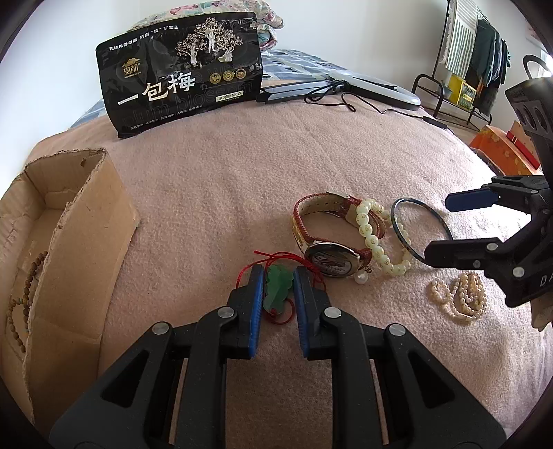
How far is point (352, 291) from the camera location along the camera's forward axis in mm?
116

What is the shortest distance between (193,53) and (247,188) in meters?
0.223

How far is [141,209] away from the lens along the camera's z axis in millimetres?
148

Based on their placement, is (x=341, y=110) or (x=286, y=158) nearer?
(x=286, y=158)

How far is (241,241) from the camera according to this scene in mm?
135

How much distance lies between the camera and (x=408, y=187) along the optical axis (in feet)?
0.601

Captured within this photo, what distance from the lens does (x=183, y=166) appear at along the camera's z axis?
184 millimetres

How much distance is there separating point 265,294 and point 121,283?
3.72 inches

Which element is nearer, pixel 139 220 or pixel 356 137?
pixel 139 220

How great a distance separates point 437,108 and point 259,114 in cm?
176.7

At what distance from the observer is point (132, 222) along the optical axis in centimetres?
12.7

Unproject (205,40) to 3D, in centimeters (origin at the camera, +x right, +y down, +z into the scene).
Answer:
(-9.6, -24.0, 20.2)

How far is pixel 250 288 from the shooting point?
95 mm

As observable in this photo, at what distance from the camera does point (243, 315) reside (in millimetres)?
77

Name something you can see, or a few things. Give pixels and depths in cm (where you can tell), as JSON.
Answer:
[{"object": "cardboard box", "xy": [59, 242]}, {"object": "red-strap watch", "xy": [325, 242], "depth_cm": 11.4}, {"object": "pearl strand", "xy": [460, 297]}, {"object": "pale bead bracelet", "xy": [374, 241]}, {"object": "green jade pendant", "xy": [275, 288], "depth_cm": 11.1}, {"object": "brown bead necklace", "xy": [26, 298]}]

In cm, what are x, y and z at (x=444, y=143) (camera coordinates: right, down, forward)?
(30.4, -13.5, 28.2)

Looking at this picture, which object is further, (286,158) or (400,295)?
(286,158)

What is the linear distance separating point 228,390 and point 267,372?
0.89 inches
